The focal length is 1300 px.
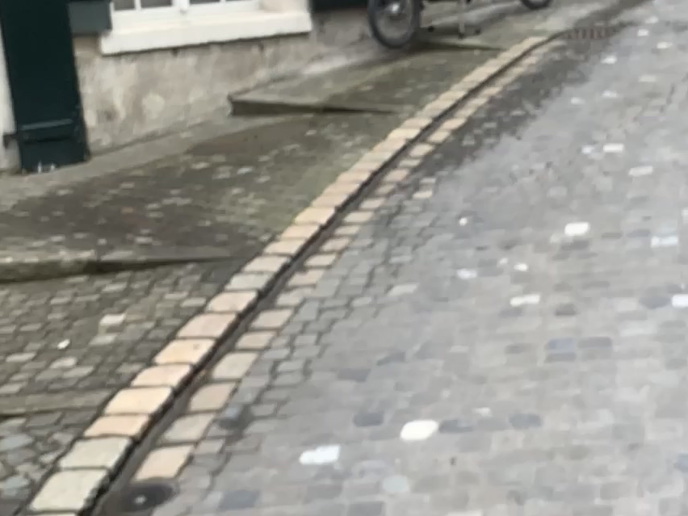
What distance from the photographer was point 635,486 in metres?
3.07

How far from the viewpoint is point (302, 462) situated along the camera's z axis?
11.5 feet

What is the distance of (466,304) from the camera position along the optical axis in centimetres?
446

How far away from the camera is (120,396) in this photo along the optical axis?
4051 millimetres

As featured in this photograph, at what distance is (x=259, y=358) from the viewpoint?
14.1 ft

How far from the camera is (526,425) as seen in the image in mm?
3491
